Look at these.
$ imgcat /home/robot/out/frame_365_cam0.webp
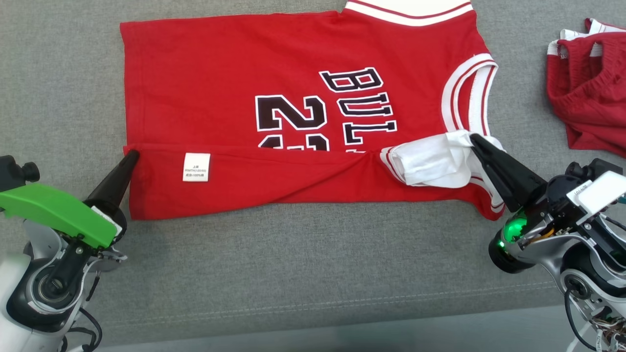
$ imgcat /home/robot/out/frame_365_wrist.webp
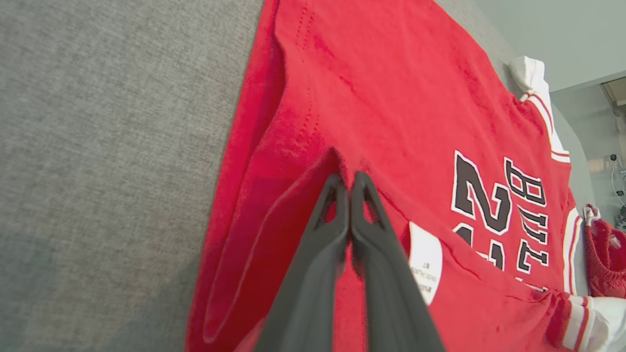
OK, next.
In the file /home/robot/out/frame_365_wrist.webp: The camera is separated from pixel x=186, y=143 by 11.6 cm.
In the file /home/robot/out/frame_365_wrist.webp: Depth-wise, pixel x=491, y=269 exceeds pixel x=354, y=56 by 5.3 cm.
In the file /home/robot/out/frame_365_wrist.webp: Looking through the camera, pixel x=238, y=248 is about 11.9 cm away.
